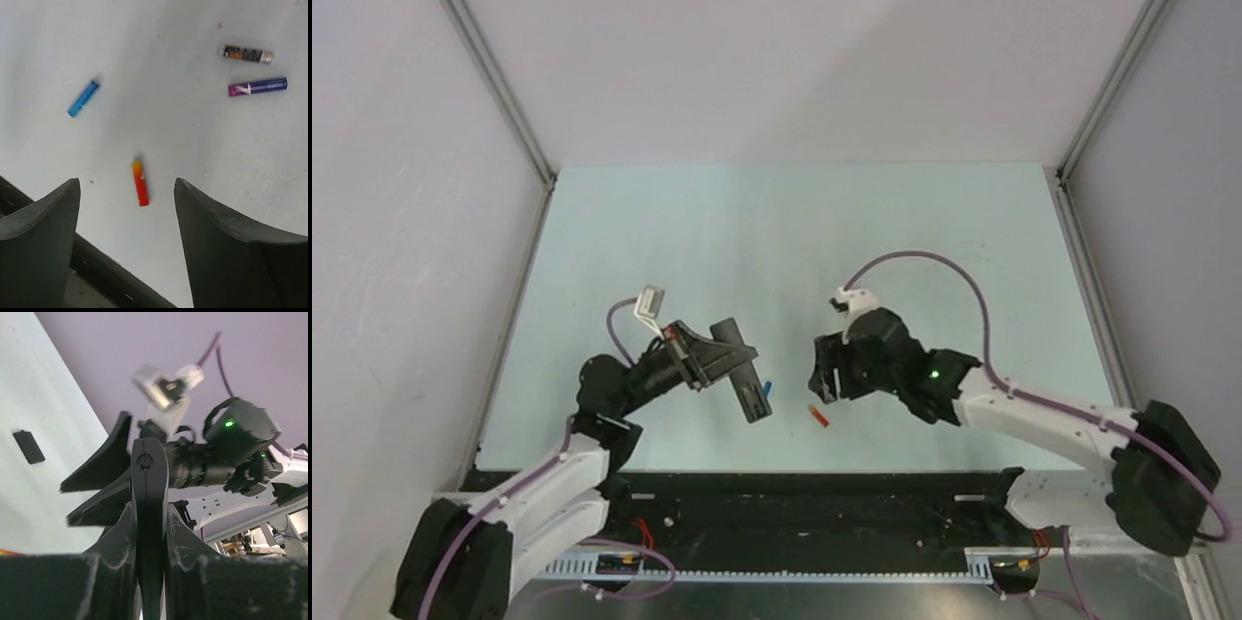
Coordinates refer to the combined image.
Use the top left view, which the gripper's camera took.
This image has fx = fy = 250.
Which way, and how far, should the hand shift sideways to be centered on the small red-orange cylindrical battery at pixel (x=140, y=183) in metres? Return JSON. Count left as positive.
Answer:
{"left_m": -0.013}
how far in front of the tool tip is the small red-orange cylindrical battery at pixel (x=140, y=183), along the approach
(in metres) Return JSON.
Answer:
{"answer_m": 0.052}
